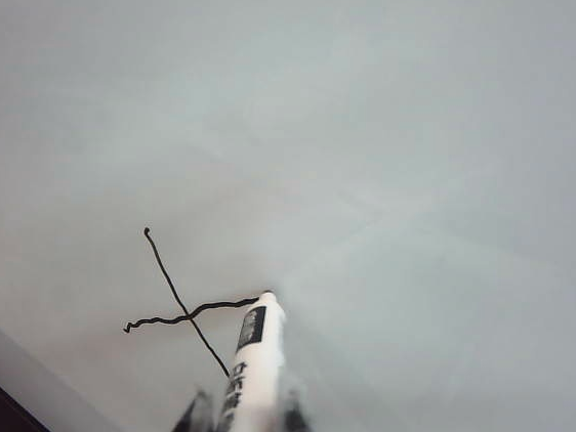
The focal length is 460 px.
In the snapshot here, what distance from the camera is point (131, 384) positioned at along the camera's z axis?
0.27 metres

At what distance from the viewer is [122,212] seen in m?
0.22

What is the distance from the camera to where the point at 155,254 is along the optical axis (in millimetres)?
222

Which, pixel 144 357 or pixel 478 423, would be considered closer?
pixel 478 423

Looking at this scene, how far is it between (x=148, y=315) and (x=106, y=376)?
6.9 centimetres

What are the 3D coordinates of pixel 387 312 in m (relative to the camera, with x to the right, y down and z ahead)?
(0.036, 0.035, 0.166)

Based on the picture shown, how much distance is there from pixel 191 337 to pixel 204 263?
1.72 inches

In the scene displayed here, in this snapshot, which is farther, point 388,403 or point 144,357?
point 144,357

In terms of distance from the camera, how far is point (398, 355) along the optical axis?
169 millimetres

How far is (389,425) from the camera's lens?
0.588 feet

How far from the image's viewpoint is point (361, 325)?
0.17 meters

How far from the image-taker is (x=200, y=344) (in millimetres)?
224

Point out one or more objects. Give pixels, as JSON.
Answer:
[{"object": "pen", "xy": [254, 358]}, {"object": "smooth whiteboard", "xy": [417, 128]}]

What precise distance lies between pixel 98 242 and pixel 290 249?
11.5 centimetres

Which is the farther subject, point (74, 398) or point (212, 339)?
point (74, 398)

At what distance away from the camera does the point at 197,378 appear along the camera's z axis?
233 millimetres

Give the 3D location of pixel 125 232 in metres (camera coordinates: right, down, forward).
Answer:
(-0.079, 0.008, 0.228)

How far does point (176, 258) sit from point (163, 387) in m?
0.08
